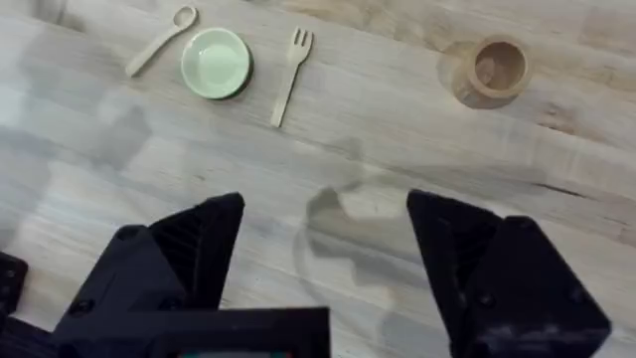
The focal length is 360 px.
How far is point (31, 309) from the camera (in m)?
0.45
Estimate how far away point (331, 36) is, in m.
0.40
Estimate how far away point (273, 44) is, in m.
0.41
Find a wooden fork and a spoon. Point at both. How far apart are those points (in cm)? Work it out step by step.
Wooden fork: at (303, 36), depth ≈ 40.7 cm
Spoon: at (184, 19), depth ≈ 42.3 cm
Offset across the image ≈ 14.2 cm
Depth offset = 42.3 - 40.7 = 1.6 cm
Total distance = √(offset across the image² + depth offset²) = √(14.2² + 1.6²) = 14.3 cm
